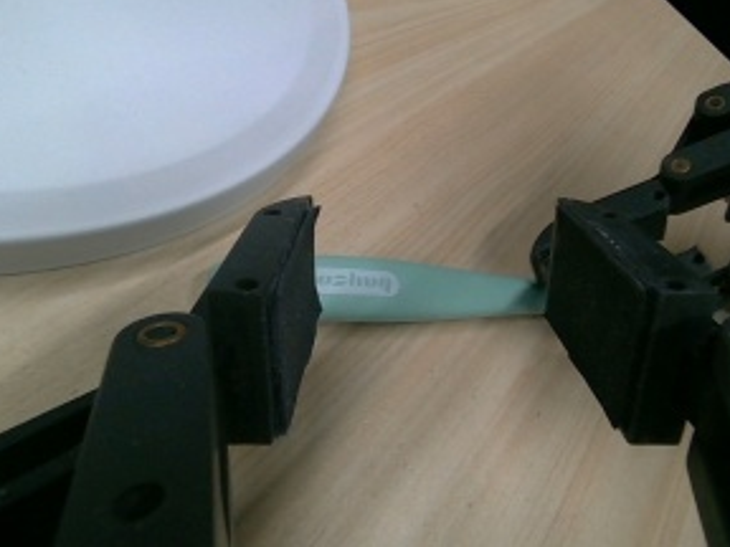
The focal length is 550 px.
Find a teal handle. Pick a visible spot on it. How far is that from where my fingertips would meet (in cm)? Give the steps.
Where the fingertips would meet: at (446, 253), depth ≈ 11.2 cm
Teal handle: at (373, 287), depth ≈ 13.9 cm
Ahead = object depth − fingertip depth = 13.9 − 11.2 = 2.7 cm
Right of the fingertips ≈ -1.6 cm
Down from the fingertips ≈ 0.9 cm
Distance = √(ahead² + right² + down²) = √(2.7² + (-1.6)² + 0.9²) = 3.3 cm
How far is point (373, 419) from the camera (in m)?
0.131
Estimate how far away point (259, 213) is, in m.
0.098
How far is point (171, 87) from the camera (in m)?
0.140
